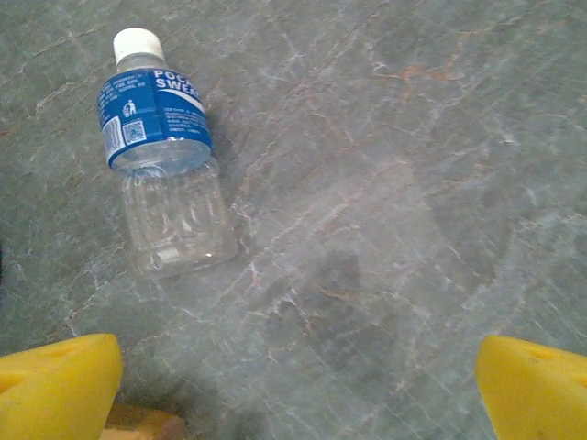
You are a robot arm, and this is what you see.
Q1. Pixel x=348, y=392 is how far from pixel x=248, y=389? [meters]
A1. 0.065

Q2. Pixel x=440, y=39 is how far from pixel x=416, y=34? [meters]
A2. 0.017

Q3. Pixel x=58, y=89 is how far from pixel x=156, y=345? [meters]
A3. 0.215

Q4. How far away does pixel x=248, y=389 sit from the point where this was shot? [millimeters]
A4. 235

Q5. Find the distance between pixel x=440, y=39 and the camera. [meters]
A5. 0.254

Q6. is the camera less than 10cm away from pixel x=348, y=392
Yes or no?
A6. No.

